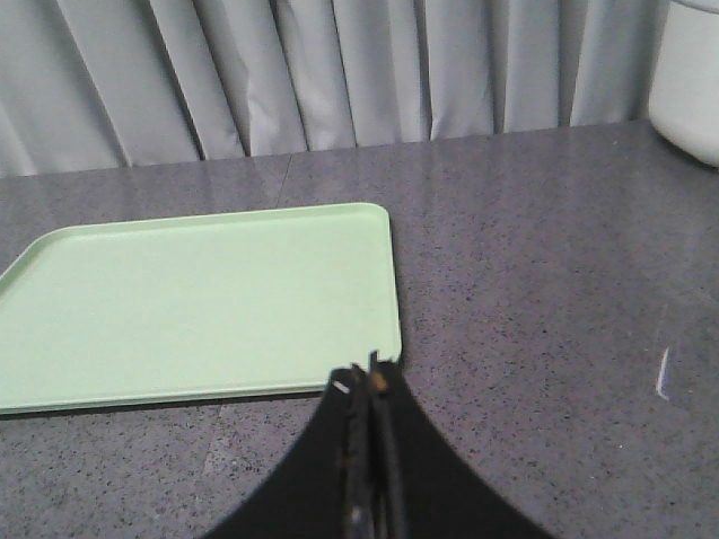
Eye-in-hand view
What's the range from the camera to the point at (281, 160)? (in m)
It's 0.757 m away.

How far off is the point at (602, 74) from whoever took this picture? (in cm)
Approximately 70.7 cm.

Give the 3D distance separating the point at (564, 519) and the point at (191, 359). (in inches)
Around 10.8 in.

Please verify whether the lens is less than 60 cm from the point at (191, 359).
yes

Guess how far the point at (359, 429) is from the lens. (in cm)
Somewhere near 8.9 cm.

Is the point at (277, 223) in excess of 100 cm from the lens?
no

